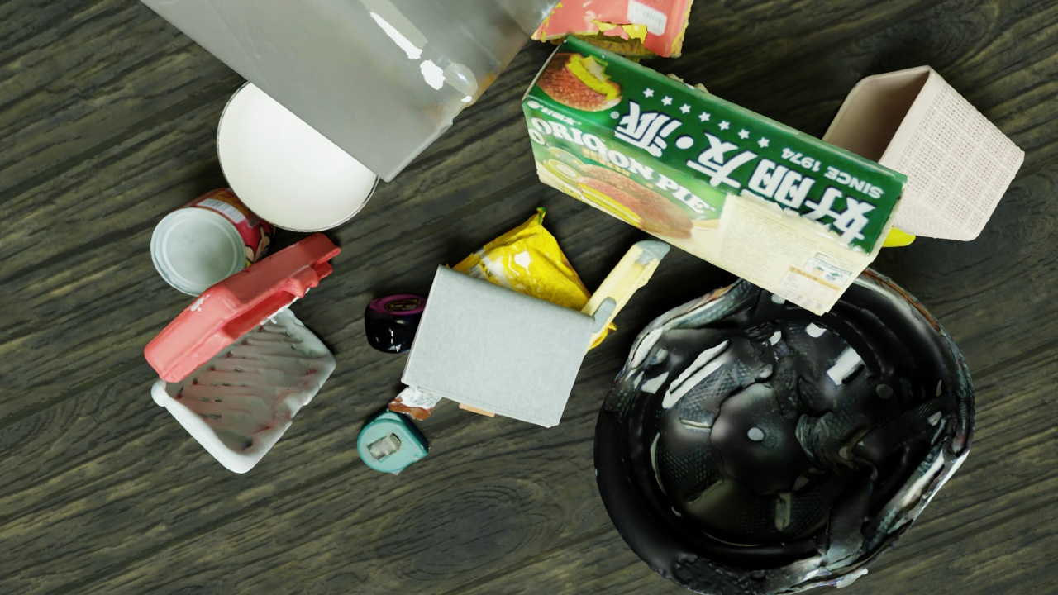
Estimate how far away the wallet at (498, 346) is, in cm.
59.9
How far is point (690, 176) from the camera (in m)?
0.488
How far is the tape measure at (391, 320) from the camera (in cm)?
62.2
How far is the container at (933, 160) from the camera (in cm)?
58.0
